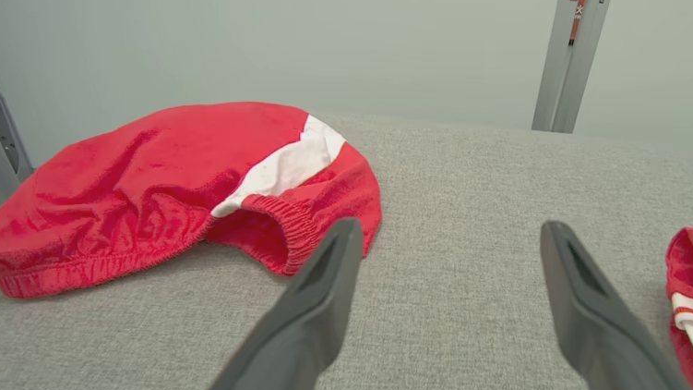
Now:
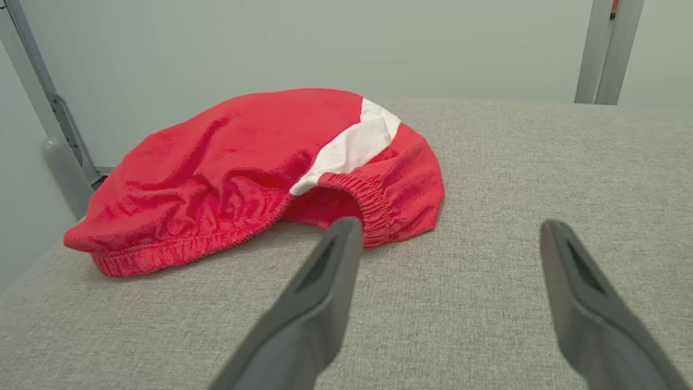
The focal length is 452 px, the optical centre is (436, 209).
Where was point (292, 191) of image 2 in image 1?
[214, 213]
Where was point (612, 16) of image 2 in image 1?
[570, 42]
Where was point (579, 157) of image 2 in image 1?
[522, 186]
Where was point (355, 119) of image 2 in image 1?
[294, 137]
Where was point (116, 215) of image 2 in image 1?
[23, 230]
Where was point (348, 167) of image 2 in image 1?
[278, 189]
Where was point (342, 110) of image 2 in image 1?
[282, 127]
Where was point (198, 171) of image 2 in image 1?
[118, 186]
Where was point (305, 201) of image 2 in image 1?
[231, 222]
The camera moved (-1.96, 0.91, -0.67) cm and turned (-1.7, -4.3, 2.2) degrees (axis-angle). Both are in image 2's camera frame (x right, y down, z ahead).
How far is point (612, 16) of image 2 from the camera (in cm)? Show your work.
Match in image 1: (570, 42)
Lens distortion: small
Corrected for the turn = (570, 42) rotated by (1.7, 4.3, -2.2) degrees = (603, 16)
Shift in x = 603 − 612 = -9 px, too small to triangulate
Depth by eye ≈ 71.6 cm
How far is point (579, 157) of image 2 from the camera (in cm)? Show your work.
Match in image 1: (522, 186)
Lens distortion: small
Corrected for the turn = (522, 186) rotated by (1.7, 4.3, -2.2) degrees = (557, 168)
Shift in x = 557 − 579 = -22 px
Pixels from centre = 557 − 436 = 121 px
Depth = (focal length × move right − pixels from centre × move ahead) ÷ shift = (452 × (-1.96) − 121 × (-0.67)) ÷ (-22) = (-885.92 − (-81.07)) ÷ (-22) = -804.85 ÷ (-22) = 36.6 cm
